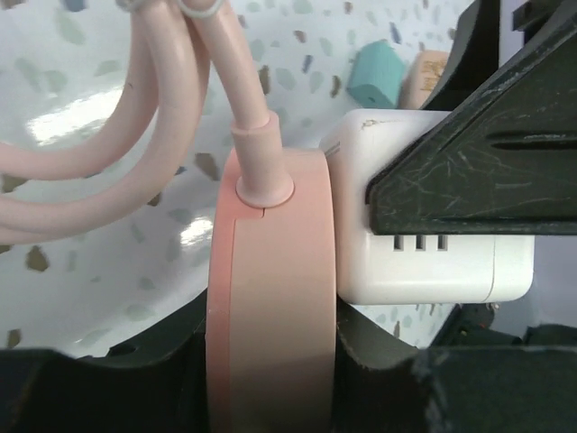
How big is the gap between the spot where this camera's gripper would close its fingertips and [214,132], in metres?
0.114

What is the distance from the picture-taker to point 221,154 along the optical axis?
223 millimetres

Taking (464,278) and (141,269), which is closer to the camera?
(464,278)

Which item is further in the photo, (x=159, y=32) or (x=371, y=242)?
(x=371, y=242)

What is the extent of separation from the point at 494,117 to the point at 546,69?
0.016m

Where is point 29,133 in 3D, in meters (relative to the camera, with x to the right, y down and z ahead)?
(-0.121, -0.039, 0.159)

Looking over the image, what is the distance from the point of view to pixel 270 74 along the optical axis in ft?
0.805

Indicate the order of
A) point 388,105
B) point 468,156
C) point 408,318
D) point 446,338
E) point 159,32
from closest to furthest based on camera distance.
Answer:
point 159,32
point 468,156
point 388,105
point 408,318
point 446,338

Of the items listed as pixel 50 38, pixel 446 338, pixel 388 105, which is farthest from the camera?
pixel 446 338

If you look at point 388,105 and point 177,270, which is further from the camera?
point 388,105

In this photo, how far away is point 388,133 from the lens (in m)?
0.093

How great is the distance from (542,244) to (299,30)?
1.935ft

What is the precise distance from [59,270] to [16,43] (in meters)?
0.104

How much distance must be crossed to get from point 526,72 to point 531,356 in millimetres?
77

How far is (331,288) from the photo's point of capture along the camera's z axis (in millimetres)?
76

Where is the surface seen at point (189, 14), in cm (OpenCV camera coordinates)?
(-1.8, -3.5, 6.0)

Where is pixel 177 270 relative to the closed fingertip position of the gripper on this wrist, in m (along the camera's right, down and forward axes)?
(-0.061, 0.006, 0.059)

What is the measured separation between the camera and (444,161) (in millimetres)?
86

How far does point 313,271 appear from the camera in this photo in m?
0.076

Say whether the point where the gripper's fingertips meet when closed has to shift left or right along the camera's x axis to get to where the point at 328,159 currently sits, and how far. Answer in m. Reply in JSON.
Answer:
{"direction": "right", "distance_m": 0.018}

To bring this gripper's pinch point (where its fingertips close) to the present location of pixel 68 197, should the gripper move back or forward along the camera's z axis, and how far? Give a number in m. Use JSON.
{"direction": "forward", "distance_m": 0.021}

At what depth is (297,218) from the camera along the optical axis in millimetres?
81

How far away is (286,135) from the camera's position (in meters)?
0.257

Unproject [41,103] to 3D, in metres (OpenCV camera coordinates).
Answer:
(-0.117, -0.054, 0.161)

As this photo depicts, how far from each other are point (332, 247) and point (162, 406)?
0.045m

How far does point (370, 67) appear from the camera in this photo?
0.288 meters

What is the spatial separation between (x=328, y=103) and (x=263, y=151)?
0.226 metres
